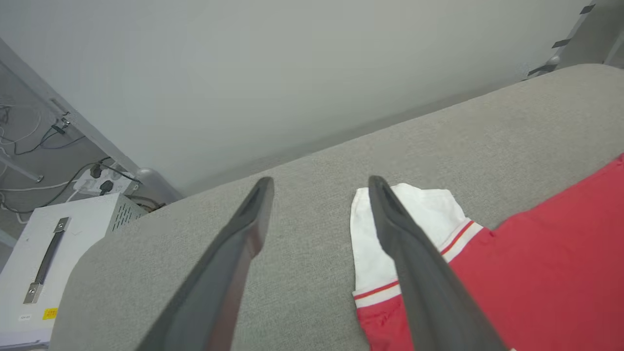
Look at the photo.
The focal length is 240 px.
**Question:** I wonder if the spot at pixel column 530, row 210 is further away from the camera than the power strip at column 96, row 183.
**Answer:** no

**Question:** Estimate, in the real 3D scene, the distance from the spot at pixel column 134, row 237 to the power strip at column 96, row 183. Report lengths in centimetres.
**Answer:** They're about 75.8 centimetres apart.

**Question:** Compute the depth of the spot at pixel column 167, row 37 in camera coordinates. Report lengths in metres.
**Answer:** It's 0.366 metres away.

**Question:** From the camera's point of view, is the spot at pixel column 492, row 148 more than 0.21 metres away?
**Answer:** yes

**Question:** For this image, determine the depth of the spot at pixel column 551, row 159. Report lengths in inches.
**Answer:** The spot at pixel column 551, row 159 sits about 12.8 inches away.

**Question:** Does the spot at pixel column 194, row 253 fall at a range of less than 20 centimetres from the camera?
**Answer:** no

